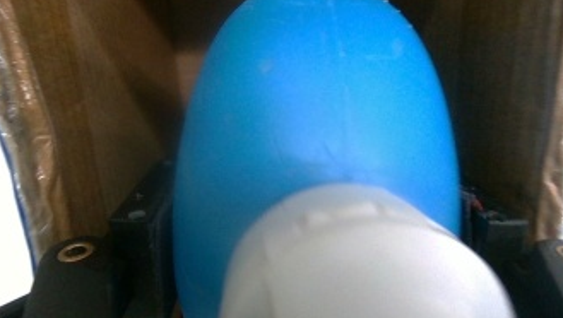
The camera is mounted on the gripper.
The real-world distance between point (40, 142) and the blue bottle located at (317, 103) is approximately 49 millimetres.
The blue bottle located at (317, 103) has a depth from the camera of 69 millimetres.
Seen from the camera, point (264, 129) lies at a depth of 69 millimetres.
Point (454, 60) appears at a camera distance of 81 millimetres.
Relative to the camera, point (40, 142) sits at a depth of 62 millimetres.
